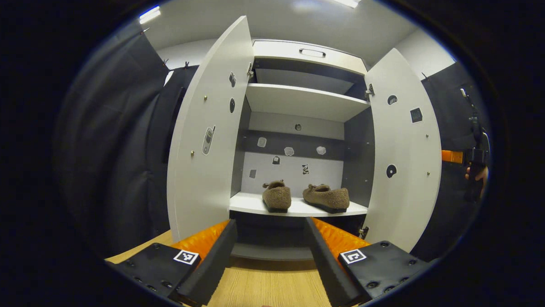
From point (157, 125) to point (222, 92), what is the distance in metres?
0.857

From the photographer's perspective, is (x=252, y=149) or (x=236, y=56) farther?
(x=252, y=149)

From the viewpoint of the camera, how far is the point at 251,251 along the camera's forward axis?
40.8cm

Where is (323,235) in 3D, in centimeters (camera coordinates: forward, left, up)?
(10.3, -4.5, -8.1)

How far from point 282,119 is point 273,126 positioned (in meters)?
0.064

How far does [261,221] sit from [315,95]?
0.644 metres

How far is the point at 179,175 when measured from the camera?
0.509ft

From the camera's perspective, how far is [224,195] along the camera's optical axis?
33.8 cm

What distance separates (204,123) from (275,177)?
1.621ft

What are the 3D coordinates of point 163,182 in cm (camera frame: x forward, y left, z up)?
(80.5, 77.1, -23.5)

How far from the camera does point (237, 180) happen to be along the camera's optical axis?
1.913 feet

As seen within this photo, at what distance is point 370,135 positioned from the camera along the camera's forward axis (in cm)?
46.0

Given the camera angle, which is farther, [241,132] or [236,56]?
[241,132]

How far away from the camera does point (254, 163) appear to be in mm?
655

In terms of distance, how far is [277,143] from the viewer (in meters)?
0.665

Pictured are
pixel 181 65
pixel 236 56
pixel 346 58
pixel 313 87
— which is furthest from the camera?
pixel 181 65

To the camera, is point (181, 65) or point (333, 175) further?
point (181, 65)

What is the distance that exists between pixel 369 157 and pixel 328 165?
0.234 m

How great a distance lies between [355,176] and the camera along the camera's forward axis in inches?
20.90

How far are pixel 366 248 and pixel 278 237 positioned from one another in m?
0.572

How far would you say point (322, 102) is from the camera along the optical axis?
1.689 ft

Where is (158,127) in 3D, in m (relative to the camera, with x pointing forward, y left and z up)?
(0.764, 0.786, 0.209)

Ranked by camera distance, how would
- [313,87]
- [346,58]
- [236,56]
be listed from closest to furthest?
1. [236,56]
2. [346,58]
3. [313,87]
